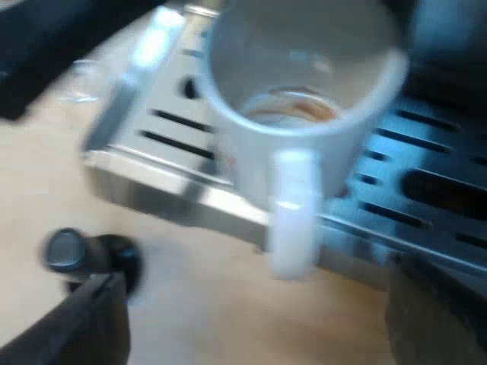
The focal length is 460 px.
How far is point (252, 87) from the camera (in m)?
0.234
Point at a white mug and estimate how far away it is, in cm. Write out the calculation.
Pixel: (345, 34)
Endpoints: (200, 75), (359, 153)
Size in pixels = √((359 - 200)² + (153 - 75)²) = 177 px
Actual size ≈ 7.8 cm
Depth = focal length × actual size / size in pixels = 460 × 7.8 / 177 = 20.3 cm
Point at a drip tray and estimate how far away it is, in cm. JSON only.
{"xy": [415, 201], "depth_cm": 25.5}
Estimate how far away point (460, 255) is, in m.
0.243
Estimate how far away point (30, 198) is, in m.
0.332
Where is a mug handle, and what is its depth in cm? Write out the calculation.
Pixel: (293, 242)
Endpoints: (291, 279), (299, 149)
Size in pixels = √((299 - 291)² + (279 - 149)²) = 130 px
Actual size ≈ 5.1 cm
Depth = focal length × actual size / size in pixels = 460 × 5.1 / 130 = 18.0 cm
